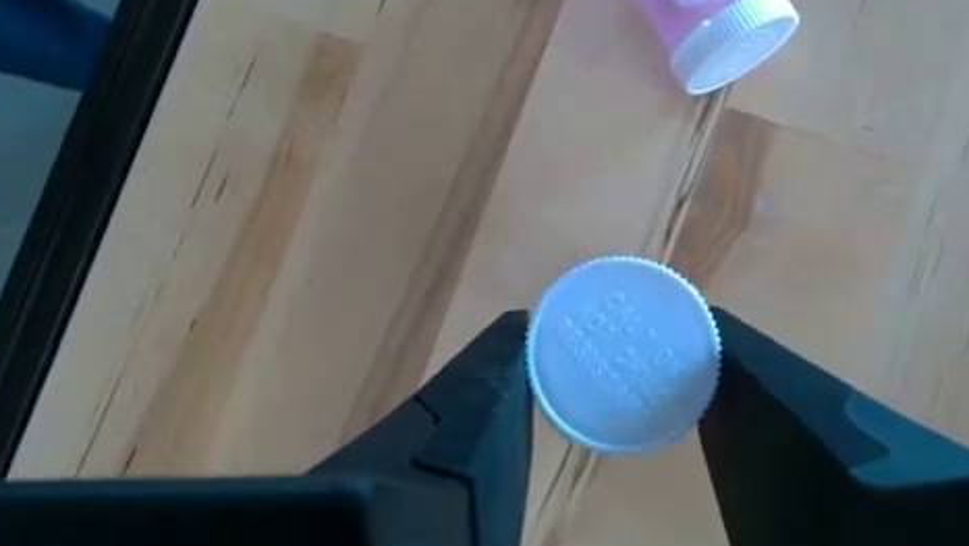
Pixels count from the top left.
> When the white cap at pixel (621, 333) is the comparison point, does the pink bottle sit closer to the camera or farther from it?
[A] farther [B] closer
A
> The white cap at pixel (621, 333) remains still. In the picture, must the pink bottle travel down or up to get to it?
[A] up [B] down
B
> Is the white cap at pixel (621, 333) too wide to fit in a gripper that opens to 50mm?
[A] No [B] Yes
A
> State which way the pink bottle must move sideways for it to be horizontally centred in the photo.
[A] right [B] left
B
